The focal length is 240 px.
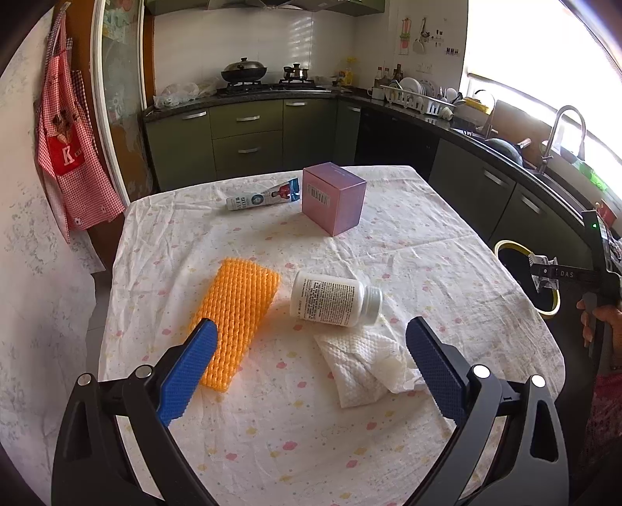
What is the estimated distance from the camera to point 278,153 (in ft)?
4.965

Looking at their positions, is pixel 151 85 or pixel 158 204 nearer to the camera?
pixel 158 204

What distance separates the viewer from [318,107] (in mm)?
1388

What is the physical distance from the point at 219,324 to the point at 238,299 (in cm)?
3.1

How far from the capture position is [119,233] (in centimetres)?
80.8

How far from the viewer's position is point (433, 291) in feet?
0.902

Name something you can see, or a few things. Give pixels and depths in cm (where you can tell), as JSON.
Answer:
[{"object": "pink box", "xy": [334, 199], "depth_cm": 30.3}, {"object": "tube", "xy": [264, 195], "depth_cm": 37.1}, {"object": "orange foam net", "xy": [236, 311]}]

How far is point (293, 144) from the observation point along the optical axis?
59.43 inches

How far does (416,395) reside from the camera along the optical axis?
0.181 metres

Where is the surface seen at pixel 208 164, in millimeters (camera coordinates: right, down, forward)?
(-644, -591, 1355)

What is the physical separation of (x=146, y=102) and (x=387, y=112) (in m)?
1.494

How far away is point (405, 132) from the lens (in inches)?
39.76

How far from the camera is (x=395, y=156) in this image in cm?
113.9

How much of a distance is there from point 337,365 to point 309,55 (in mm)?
2217

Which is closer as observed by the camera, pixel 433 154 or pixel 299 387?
pixel 299 387

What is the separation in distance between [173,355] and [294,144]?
1648 millimetres

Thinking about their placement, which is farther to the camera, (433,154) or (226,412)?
(433,154)

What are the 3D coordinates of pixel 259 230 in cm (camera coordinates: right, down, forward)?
(-7.3, -3.8, 34.3)
